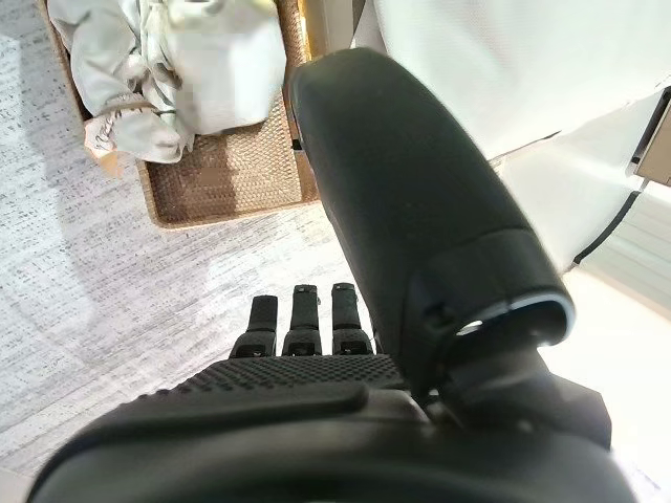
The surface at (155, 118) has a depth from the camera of 49.3cm.
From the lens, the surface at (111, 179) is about 75.3cm away.
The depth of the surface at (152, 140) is 49.1cm.
